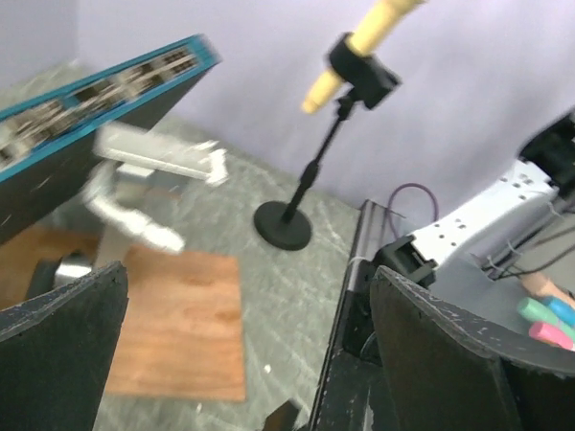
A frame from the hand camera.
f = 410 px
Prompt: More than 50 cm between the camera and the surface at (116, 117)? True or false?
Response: false

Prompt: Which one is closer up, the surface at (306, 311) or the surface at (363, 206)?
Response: the surface at (306, 311)

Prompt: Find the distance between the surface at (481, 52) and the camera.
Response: 69.3 cm

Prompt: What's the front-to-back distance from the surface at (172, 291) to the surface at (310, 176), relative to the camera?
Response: 10.9 cm

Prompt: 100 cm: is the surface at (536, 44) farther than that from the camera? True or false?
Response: false

